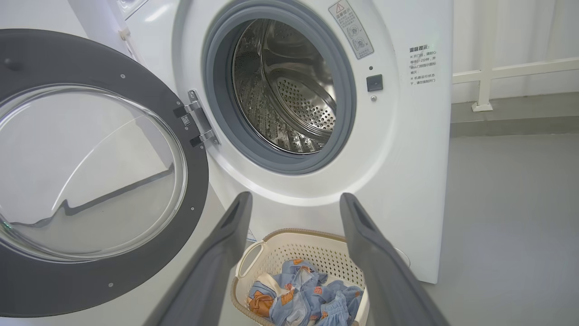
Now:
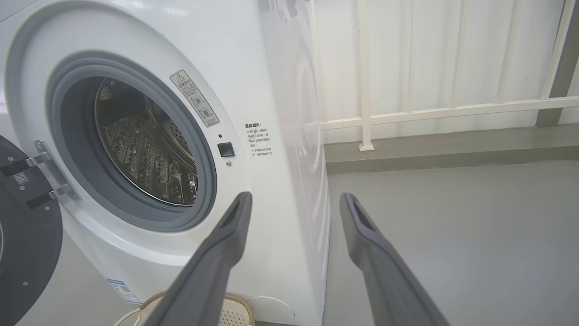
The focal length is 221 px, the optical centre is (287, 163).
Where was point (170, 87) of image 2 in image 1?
[326, 19]
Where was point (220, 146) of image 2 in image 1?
[368, 79]
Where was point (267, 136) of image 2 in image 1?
[433, 60]
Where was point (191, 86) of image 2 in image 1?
[349, 15]
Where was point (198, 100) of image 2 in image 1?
[354, 30]
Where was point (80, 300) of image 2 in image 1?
[206, 234]
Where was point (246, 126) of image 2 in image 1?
[411, 50]
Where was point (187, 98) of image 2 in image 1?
[343, 29]
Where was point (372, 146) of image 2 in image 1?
[490, 106]
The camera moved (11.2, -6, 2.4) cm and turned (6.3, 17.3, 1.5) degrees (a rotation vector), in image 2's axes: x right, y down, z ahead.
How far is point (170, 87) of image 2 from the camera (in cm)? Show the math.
Match in image 1: (326, 19)
Lens distortion: small
Corrected for the turn = (326, 19) rotated by (-6.3, -17.3, -1.5) degrees = (255, 52)
Parallax in x = 255 - 170 = 85 px
Pixels from centre = 255 - 287 = -32 px
Depth = (focal length · move right - pixels from centre · move ahead) / parallax = (221 · 11.2 - (-32) · 2.4) / 85 = (2475.2 - (-76.8)) / 85 = 2552 / 85 = 30.0 cm
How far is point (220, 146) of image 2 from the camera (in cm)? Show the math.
Match in image 1: (368, 79)
Lens distortion: small
Corrected for the turn = (368, 79) rotated by (-6.3, -17.3, -1.5) degrees = (295, 109)
Parallax in x = 295 - 220 = 75 px
Pixels from centre = 295 - 287 = 8 px
Depth = (focal length · move right - pixels from centre · move ahead) / parallax = (221 · 11.2 - 8 · 2.4) / 75 = (2475.2 - 19.2) / 75 = 2456 / 75 = 32.7 cm
